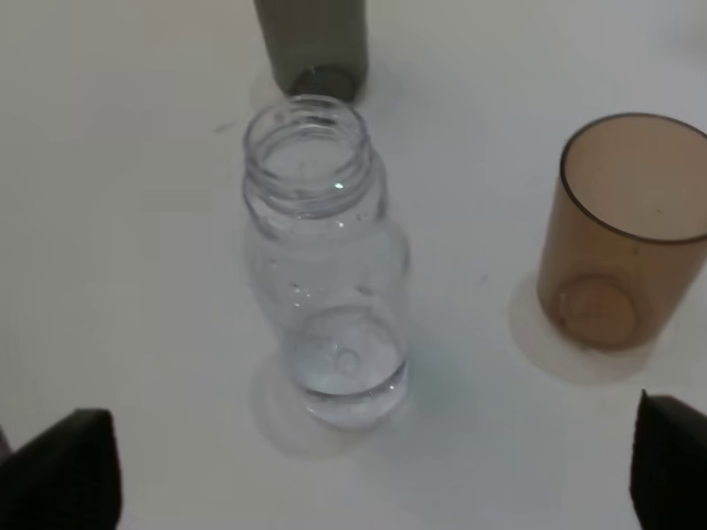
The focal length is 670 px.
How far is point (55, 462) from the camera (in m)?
0.098
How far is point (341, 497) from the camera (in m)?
0.301
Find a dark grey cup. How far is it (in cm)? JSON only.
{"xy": [312, 45], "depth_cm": 40.6}
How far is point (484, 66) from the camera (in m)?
0.449
